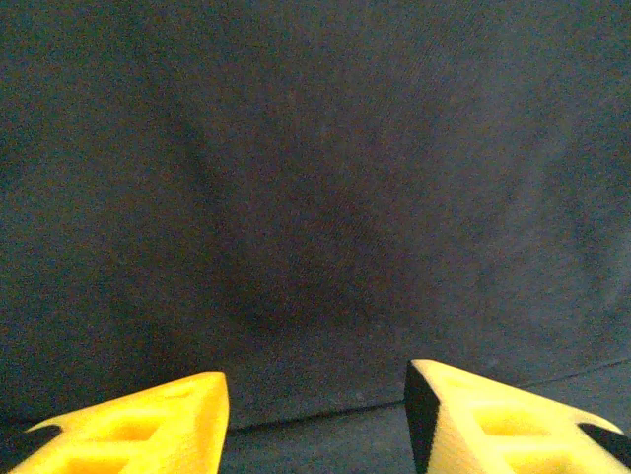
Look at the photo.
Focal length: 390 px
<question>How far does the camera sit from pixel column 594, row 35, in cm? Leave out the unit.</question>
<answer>11.9</answer>
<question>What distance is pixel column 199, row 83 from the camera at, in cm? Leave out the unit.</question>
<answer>9.9</answer>
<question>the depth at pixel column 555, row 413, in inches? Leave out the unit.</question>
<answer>2.6</answer>
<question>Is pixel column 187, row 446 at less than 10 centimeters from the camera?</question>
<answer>Yes.</answer>
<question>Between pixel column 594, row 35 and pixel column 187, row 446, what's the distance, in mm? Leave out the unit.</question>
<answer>156</answer>
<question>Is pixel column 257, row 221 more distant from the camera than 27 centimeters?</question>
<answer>No.</answer>
